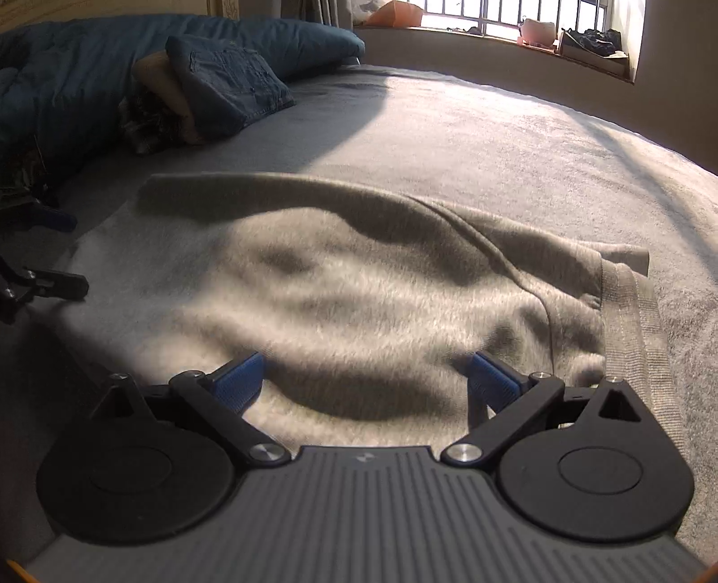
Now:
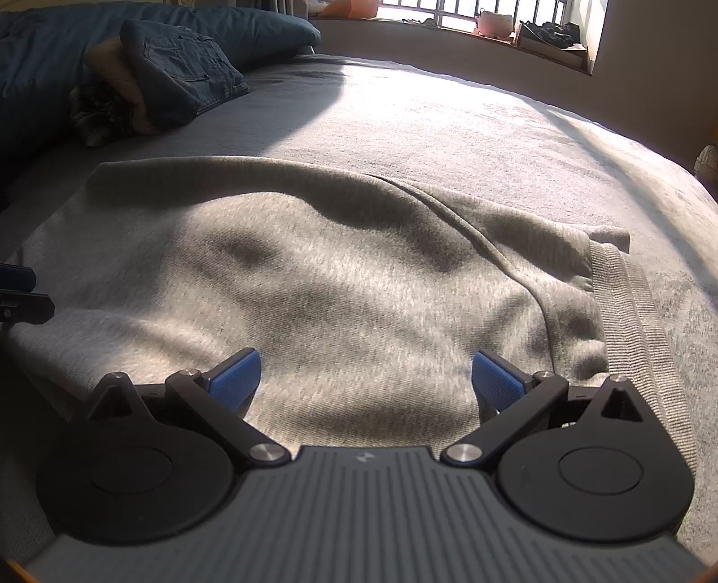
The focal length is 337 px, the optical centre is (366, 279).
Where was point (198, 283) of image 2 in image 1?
[237, 288]
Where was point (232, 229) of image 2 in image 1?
[271, 244]
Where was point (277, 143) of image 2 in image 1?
[318, 158]
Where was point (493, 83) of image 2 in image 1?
[535, 93]
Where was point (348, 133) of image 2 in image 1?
[387, 149]
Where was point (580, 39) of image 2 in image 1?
[622, 46]
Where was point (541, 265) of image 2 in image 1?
[553, 281]
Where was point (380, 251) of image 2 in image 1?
[404, 265]
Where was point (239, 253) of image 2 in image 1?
[276, 265]
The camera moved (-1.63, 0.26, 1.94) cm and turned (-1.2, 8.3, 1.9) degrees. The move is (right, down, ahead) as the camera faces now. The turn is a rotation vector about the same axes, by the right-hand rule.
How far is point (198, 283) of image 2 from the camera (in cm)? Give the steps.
Same point in image 1: (237, 288)
Lens distortion: too large to triangulate
Depth ~ 17.9 cm
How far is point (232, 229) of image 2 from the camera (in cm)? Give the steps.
Same point in image 1: (271, 244)
Lens distortion: too large to triangulate
Depth ~ 19.8 cm
